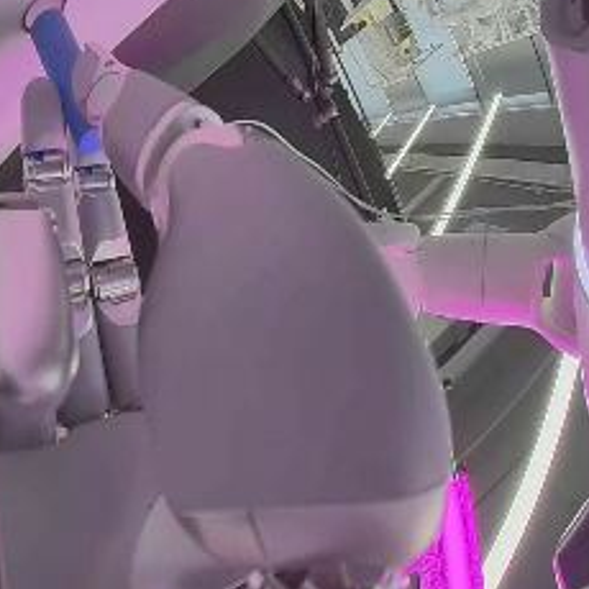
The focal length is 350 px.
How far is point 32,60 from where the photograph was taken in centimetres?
11.6

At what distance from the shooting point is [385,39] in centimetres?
309.3

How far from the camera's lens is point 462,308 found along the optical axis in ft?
1.44

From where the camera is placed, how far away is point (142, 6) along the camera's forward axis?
0.556 ft

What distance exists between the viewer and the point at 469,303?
42.8cm

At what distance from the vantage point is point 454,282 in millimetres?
438

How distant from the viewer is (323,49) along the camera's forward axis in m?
0.61

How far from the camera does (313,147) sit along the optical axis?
0.69 m
